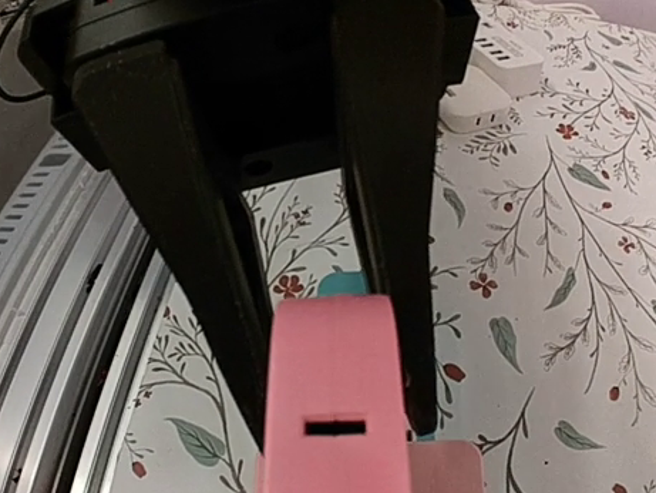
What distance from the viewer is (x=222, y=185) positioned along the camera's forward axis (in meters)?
0.094

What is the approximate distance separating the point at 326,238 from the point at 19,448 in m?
0.207

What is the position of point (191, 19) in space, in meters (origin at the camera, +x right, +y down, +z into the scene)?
(-0.024, -0.040, 0.077)

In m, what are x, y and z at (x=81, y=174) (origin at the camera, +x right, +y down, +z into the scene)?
(-0.182, -0.054, 0.327)

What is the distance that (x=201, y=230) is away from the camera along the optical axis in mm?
78

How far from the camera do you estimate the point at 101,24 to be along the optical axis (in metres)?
0.079

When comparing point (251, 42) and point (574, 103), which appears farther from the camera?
point (574, 103)

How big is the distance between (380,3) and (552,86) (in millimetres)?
356

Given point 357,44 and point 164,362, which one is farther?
point 164,362

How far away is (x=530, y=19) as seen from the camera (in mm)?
451

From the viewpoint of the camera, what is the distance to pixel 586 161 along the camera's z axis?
30.8 cm

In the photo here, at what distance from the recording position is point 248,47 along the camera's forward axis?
86 mm

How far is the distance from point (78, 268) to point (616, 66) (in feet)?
1.603

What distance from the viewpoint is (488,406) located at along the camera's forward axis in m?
0.208

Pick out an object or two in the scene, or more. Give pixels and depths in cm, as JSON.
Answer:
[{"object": "plug", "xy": [336, 479], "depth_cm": 4.8}]

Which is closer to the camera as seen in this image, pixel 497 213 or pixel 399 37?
pixel 399 37

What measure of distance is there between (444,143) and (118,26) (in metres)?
0.275

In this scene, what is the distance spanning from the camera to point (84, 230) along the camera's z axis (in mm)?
293
